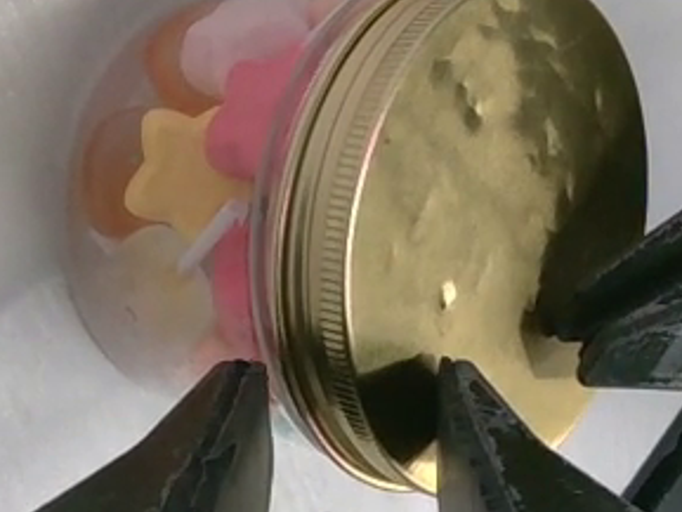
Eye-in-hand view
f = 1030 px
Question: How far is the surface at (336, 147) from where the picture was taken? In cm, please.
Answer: 13.5 centimetres or so.

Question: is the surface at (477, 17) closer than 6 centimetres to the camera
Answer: Nope

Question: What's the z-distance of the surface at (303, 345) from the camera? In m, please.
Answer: Around 0.138 metres.

